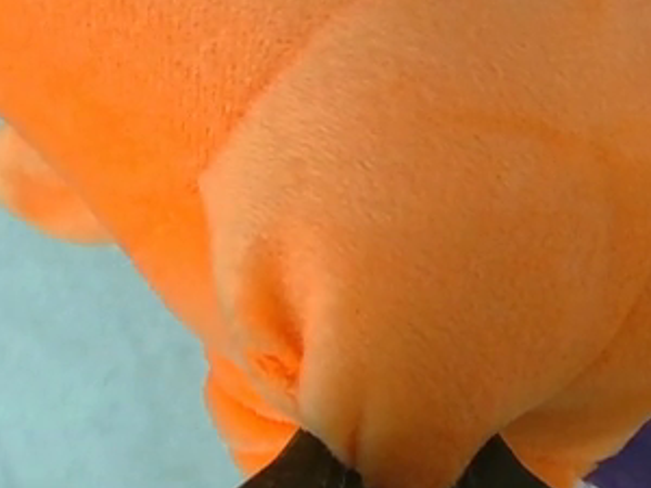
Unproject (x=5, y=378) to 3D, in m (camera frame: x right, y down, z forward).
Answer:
(-0.127, 0.054, 0.350)

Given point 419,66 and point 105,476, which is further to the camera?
point 105,476

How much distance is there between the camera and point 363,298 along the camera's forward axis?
0.101 m

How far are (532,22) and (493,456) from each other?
0.181 ft

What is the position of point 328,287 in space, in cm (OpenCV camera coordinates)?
(0.1, 0.5, 10.3)

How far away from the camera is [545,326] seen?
0.339 ft

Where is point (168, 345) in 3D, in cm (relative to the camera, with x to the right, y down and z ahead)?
(-5.5, 3.6, 30.5)

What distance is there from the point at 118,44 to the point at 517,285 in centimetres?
6.1

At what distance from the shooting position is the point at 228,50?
4.44 inches

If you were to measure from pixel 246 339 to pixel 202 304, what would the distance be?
11 millimetres

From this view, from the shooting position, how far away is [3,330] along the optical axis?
1.114 ft

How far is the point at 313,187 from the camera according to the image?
105 mm

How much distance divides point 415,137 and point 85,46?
1.88 inches

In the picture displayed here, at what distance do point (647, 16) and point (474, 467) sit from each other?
0.204 feet

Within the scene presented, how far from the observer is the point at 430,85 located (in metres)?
0.106

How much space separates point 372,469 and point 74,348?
0.795 feet

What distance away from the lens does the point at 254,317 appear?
10.9 cm

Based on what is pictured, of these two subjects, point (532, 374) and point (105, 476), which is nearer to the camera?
point (532, 374)

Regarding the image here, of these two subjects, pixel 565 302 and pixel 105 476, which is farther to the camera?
pixel 105 476

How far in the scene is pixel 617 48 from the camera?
107 mm

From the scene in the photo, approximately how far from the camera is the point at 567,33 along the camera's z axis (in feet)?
0.353
